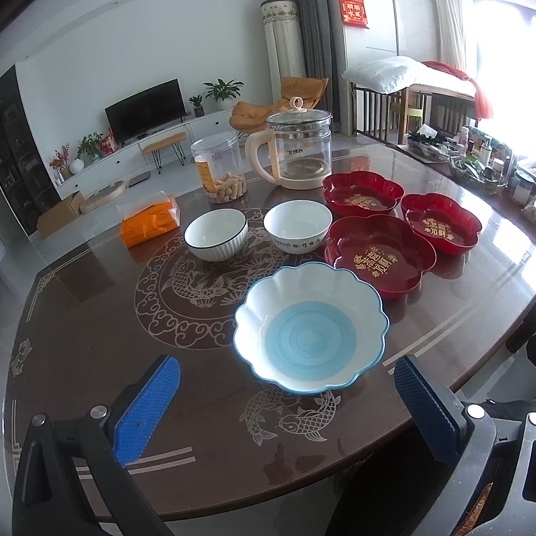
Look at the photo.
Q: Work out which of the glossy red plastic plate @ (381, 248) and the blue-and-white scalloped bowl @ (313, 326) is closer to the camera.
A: blue-and-white scalloped bowl
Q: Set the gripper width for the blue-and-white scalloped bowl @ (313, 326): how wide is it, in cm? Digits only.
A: 17.4
